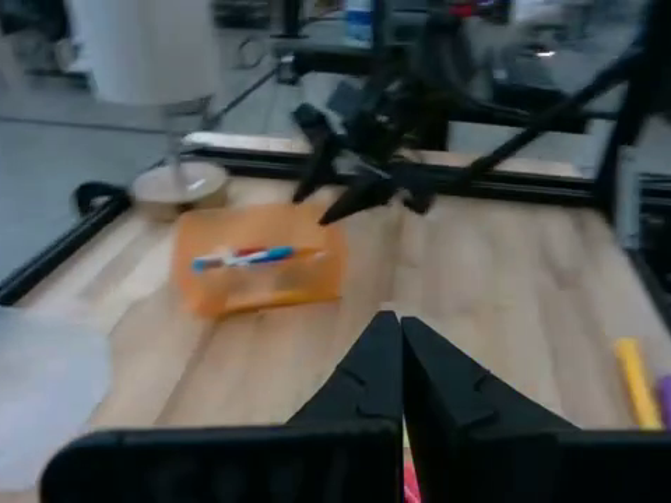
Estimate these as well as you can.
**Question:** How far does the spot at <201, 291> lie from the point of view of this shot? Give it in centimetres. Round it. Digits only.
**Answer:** 49

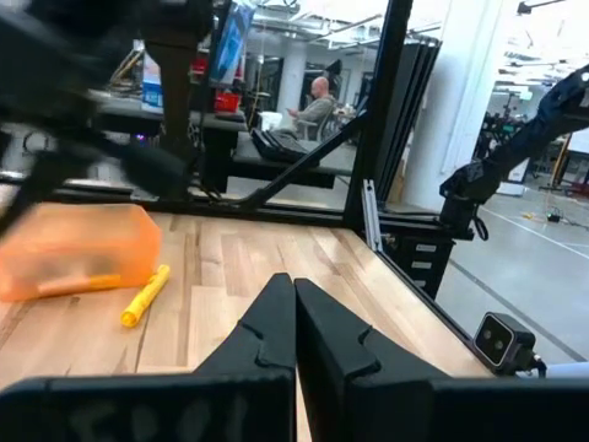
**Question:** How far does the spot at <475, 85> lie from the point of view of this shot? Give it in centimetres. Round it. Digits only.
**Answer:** 355

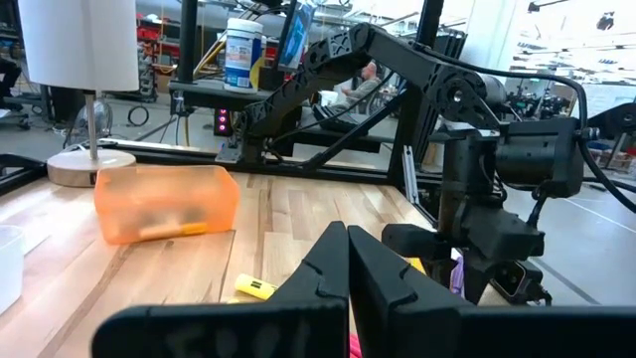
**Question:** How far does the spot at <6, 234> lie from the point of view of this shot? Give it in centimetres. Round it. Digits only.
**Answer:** 31

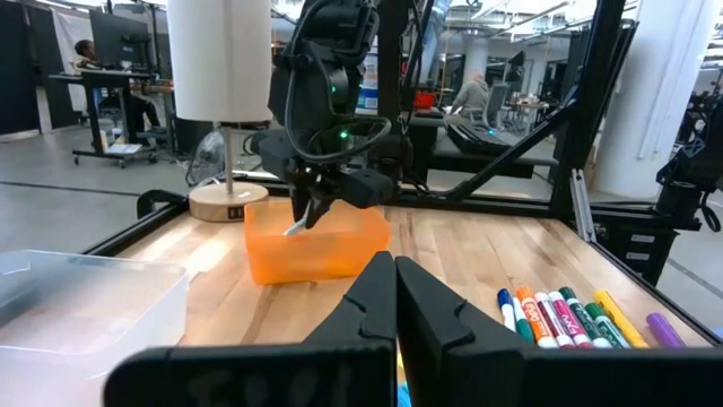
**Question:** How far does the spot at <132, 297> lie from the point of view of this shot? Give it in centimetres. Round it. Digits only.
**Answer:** 35

